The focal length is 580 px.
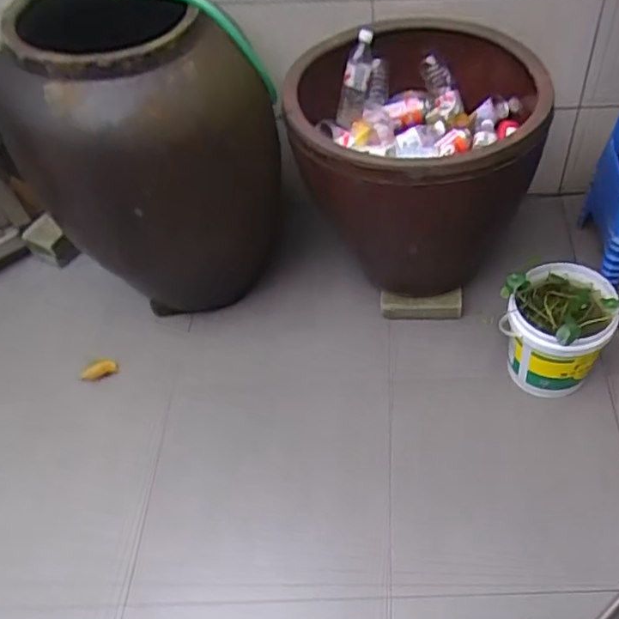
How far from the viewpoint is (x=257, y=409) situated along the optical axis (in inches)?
62.54

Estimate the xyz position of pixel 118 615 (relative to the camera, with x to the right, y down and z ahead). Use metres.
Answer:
(-0.411, 0.671, 1.250)

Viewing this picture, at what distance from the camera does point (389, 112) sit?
1588 mm

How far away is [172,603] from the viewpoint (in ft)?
4.074

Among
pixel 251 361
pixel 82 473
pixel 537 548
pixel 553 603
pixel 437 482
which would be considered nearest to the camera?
pixel 553 603

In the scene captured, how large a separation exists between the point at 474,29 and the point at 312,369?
96.9 cm

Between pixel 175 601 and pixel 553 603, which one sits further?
pixel 175 601

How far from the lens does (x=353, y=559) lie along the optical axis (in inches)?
48.49

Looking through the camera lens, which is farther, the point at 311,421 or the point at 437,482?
the point at 311,421

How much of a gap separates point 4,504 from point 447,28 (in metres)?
1.601

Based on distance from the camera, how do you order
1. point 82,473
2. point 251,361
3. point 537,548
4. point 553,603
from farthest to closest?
1. point 251,361
2. point 82,473
3. point 537,548
4. point 553,603

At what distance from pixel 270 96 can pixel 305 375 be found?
2.209 ft

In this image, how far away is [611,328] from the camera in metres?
1.258

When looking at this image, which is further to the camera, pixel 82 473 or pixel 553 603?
pixel 82 473

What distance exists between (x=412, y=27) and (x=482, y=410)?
1.024 meters

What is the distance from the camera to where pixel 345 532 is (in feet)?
4.239

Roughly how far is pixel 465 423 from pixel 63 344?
46.09 inches

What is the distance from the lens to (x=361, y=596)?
1.174 metres

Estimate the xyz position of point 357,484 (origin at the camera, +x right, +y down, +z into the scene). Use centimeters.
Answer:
(12.2, 43.6, 138.5)

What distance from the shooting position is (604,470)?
1.281 m

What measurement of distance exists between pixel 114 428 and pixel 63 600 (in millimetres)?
443

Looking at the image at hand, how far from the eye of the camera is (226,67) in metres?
1.479

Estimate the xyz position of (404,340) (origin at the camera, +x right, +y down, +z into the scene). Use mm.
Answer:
(276, 94, 1627)
